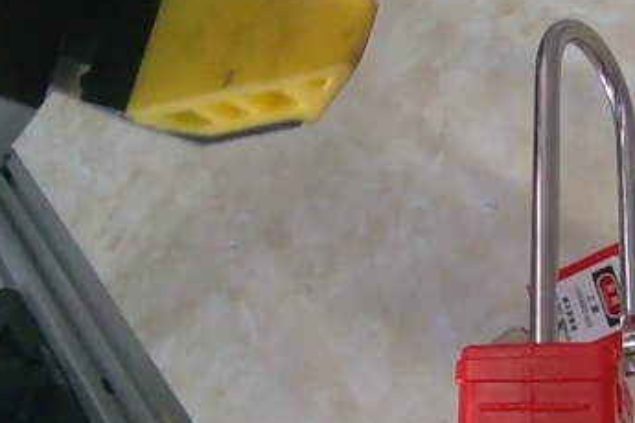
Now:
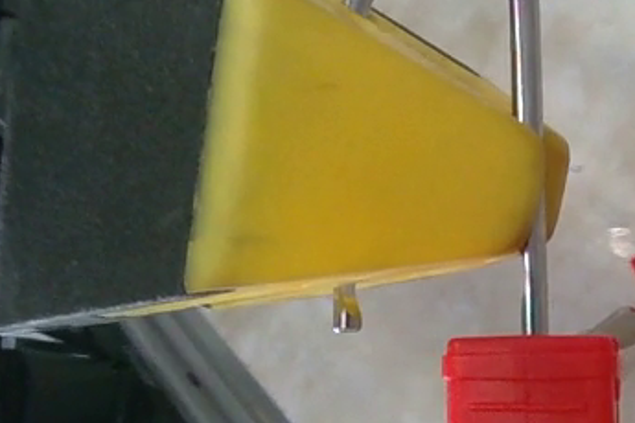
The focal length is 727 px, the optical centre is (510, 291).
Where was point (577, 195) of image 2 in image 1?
[490, 229]
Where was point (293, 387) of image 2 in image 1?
[203, 393]
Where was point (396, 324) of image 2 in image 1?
[310, 338]
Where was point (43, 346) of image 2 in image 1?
out of view
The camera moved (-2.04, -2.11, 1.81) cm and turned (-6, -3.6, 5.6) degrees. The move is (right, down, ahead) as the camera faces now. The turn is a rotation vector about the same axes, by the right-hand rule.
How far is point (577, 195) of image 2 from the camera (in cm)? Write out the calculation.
In image 1: (490, 229)
Lens distortion: small
With the camera's turn undone = (490, 229) rotated by (6, 3.6, -5.6) degrees = (526, 151)
Parallax in x = 526 − 577 = -51 px
Pixels from centre = 526 − 510 = 16 px
Depth = (focal length × move right − pixels from centre × move ahead) ÷ parallax = (727 × (-2.04) − 16 × 1.81) ÷ (-51) = (-1483.08 − 28.96) ÷ (-51) = -1512.04 ÷ (-51) = 29.6 cm
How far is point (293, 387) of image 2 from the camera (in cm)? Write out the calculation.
In image 1: (203, 393)
Lens distortion: small
With the camera's turn undone = (203, 393) rotated by (6, 3.6, -5.6) degrees = (266, 341)
Parallax in y = 341 − 387 = -46 px
Pixels from centre = 341 − 291 = 50 px
Depth = (focal length × move down − pixels from centre × move ahead) ÷ parallax = (727 × (-2.11) − 50 × 1.81) ÷ (-46) = (-1533.97 − 90.5) ÷ (-46) = -1624.47 ÷ (-46) = 35.3 cm
